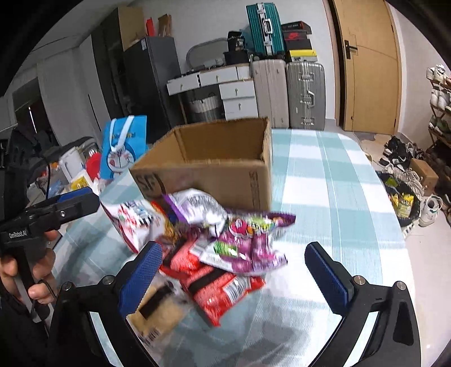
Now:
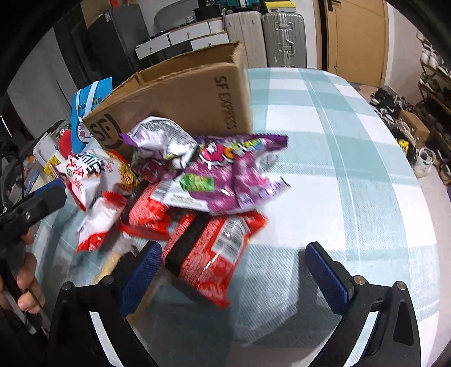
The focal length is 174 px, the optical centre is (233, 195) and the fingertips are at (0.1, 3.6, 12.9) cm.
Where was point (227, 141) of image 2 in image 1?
[250, 218]
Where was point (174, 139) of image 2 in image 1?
[210, 210]
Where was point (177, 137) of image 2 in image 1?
[213, 208]
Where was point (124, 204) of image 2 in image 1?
[166, 251]
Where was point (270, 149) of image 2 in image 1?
[281, 226]
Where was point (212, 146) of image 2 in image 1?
[239, 222]
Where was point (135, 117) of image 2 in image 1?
[178, 180]
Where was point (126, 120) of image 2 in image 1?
[170, 180]
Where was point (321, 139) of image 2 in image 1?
[325, 213]
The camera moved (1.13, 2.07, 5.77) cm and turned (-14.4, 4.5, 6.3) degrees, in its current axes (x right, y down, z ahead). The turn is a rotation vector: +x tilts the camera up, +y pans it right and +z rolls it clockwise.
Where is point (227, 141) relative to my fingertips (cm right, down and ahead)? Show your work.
In image 1: (250, 218)
Lens distortion: small
Corrected for the turn = (250, 218) rotated by (14.4, -4.5, -6.3) degrees = (236, 173)
Disparity in y = 173 - 141 = 32 px
Pixels from centre = 173 - 195 = -22 px
Depth = (focal length × move down - pixels from centre × move ahead) / disparity = (174 × 2.07 - (-22) × 5.77) / 32 = (360.18 - (-126.94)) / 32 = 487.12 / 32 = 15.2 cm
Right of the camera ≈ -0.5 cm
Down from the camera ≈ -4.9 cm
Offset = (right, down, depth) - fingertips = (-0.5, -4.9, 15.2) - (0.1, 3.6, 12.9) = (-0.6, -8.5, 2.3) cm
Is that point where the fingertips would close? no
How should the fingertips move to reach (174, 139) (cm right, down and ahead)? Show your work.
In image 1: (210, 210)
Lens distortion: too large to triangulate
Estimated depth ≈ 13.7 cm
Right of the camera ≈ -5.1 cm
Down from the camera ≈ -4.8 cm
Offset = (right, down, depth) - fingertips = (-5.1, -4.8, 13.7) - (0.1, 3.6, 12.9) = (-5.2, -8.4, 0.8) cm
Is that point where the fingertips would close? no
